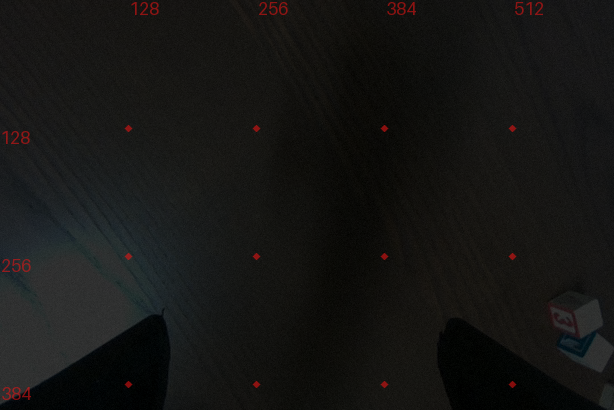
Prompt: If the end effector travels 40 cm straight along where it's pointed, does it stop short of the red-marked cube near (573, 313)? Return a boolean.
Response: False

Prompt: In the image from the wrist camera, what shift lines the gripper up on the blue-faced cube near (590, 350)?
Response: Shift 28 cm to the right and 21 cm down.

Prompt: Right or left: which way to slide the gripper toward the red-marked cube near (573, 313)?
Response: I'm going with right.

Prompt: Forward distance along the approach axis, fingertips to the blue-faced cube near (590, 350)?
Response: 19 cm or so.

